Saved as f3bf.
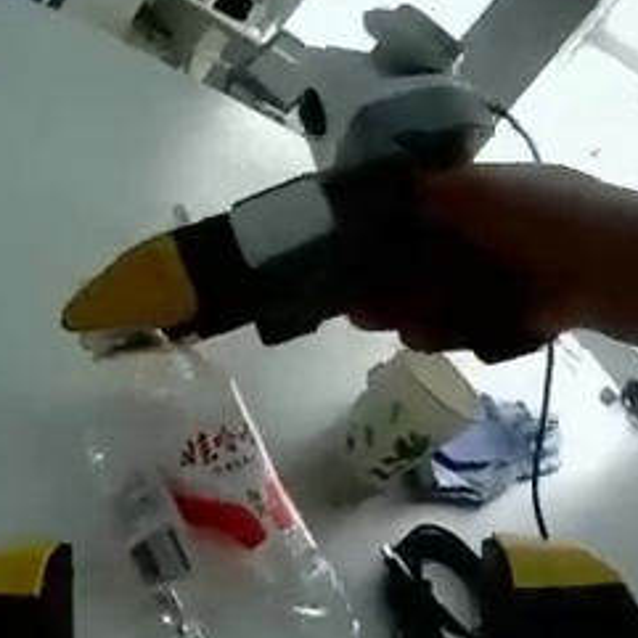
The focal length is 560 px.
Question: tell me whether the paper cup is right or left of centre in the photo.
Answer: right

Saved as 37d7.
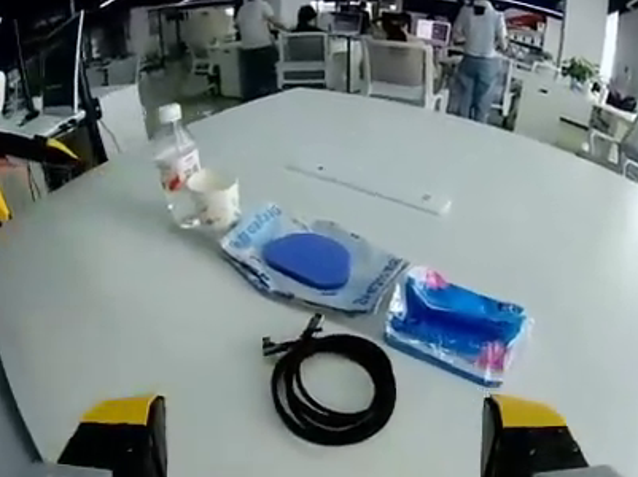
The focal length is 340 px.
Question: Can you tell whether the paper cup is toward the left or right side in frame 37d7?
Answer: left

